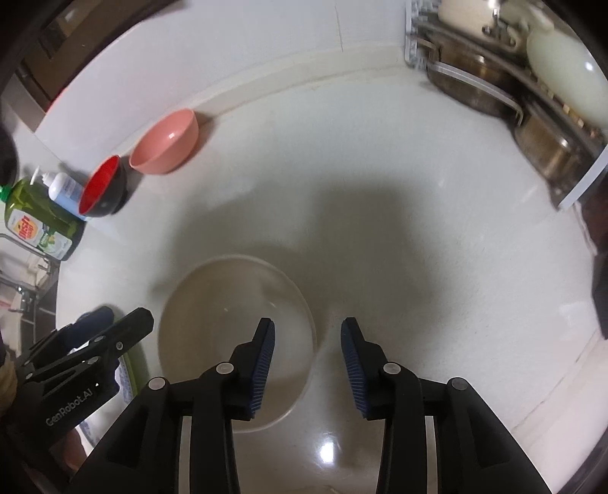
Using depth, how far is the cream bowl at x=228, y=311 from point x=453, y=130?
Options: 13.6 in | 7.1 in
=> 13.6 in
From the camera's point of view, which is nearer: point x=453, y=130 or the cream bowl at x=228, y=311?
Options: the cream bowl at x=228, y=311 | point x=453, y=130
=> the cream bowl at x=228, y=311
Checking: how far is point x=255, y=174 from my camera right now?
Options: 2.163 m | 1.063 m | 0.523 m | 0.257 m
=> 0.257 m
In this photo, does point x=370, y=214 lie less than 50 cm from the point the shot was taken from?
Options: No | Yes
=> Yes
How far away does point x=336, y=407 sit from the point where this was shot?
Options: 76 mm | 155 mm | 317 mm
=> 155 mm
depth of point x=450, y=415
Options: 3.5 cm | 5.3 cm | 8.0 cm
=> 5.3 cm
